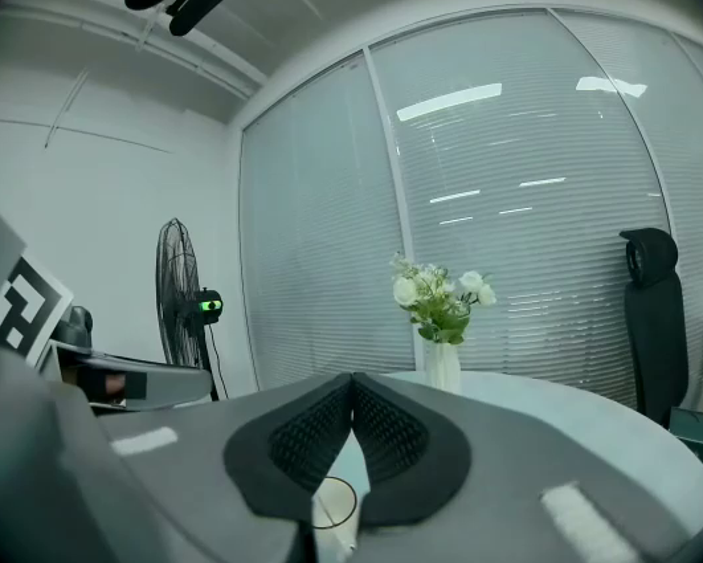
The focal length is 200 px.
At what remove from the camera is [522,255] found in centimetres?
52.8

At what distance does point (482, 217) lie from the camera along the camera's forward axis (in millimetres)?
583

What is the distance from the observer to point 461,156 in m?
0.594

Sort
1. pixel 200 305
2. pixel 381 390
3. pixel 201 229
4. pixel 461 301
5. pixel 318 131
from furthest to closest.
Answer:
pixel 201 229, pixel 318 131, pixel 200 305, pixel 461 301, pixel 381 390

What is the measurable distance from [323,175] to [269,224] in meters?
0.435

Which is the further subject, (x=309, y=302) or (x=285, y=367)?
(x=285, y=367)

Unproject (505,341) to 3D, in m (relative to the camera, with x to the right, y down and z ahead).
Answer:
(0.513, 0.204, 0.563)

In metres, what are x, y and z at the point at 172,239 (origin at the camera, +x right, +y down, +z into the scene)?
(-0.888, -0.202, 0.789)

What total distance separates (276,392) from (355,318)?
0.763 metres

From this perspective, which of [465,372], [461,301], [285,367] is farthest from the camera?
[285,367]

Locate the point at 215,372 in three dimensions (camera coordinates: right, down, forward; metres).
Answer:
(-0.850, 0.577, 1.059)

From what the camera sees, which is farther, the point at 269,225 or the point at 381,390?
the point at 269,225

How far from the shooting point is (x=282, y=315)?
1.059m

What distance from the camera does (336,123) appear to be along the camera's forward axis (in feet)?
2.757

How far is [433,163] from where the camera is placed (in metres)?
0.645

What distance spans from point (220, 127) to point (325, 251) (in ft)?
5.430

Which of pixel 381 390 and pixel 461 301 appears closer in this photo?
pixel 381 390

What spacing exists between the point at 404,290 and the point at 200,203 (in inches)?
62.44

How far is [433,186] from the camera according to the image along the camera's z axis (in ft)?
2.144

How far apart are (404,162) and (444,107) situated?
292 mm

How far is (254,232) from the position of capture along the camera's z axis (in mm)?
1160

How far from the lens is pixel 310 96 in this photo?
919 millimetres

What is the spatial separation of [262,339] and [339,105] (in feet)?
4.616
